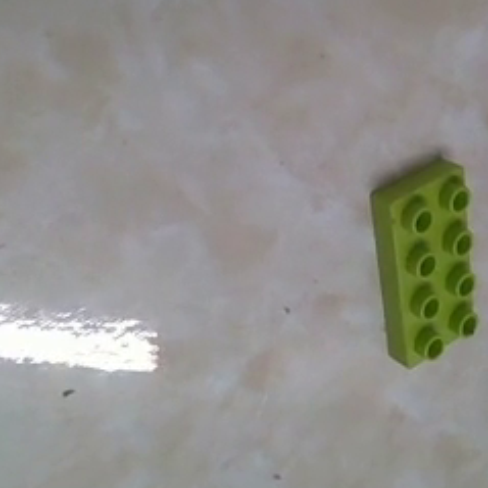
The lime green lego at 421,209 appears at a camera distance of 241 mm.
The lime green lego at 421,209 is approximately 30 mm in width.
